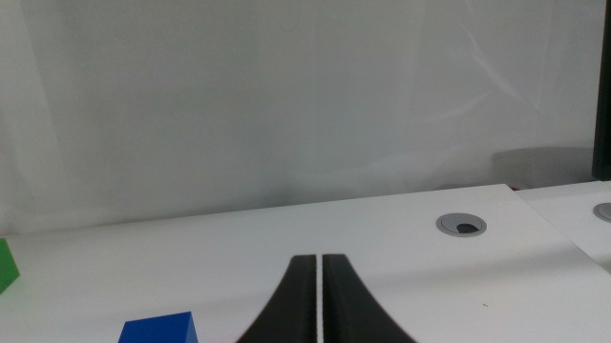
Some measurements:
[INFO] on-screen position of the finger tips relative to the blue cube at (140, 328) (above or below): above
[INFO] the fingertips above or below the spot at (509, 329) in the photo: above
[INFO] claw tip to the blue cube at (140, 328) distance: 25.8 cm
